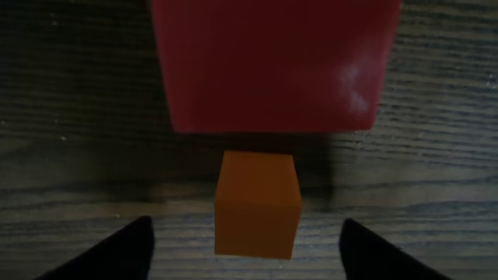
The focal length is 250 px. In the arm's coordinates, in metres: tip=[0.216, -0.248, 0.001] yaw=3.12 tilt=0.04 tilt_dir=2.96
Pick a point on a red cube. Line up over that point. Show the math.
Red cube: at (272, 66)
Where the gripper would land: (243, 233)
Gap right in the image ~ 0.008 m
Gap up in the image ~ 0.064 m
Image right, in the arm's axes = (cos(yaw), sin(yaw)) = (cos(3.12), sin(3.12)) = (-1.000, 0.022)
Image up, in the arm's axes = (-sin(yaw), cos(yaw)) = (-0.022, -1.000)
Move = gap right * image right + gap up * image up = 0.008 * (-1.000, 0.022) + 0.064 * (-0.022, -1.000) = (-0.009, -0.064) m
Goal = tip + move = (0.216, -0.248) + (-0.009, -0.064) = (0.207, -0.312) m
Length of the move = sqrt((-0.009)**2 + (-0.064)**2) = 0.065 m
Lined up already (within 0.02 m)? 0.065 >= 0.02, so no
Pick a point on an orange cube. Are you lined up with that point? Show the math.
Orange cube: at (258, 204)
Where the gripper would land: (243, 233)
Gap right in the image ~ 0.004 m
Gap up in the image ~ 0.027 m
Image right, in the arm's axes = (cos(yaw), sin(yaw)) = (cos(3.12), sin(3.12)) = (-1.000, 0.022)
Image up, in the arm's axes = (-sin(yaw), cos(yaw)) = (-0.022, -1.000)
Move = gap right * image right + gap up * image up = 0.004 * (-1.000, 0.022) + 0.027 * (-0.022, -1.000) = (-0.005, -0.027) m
Goal = tip + move = (0.216, -0.248) + (-0.005, -0.027) = (0.211, -0.275) m
Length of the move = sqrt((-0.005)**2 + (-0.027)**2) = 0.027 m
Lined up (within 0.02 m)? 0.027 >= 0.02, so no
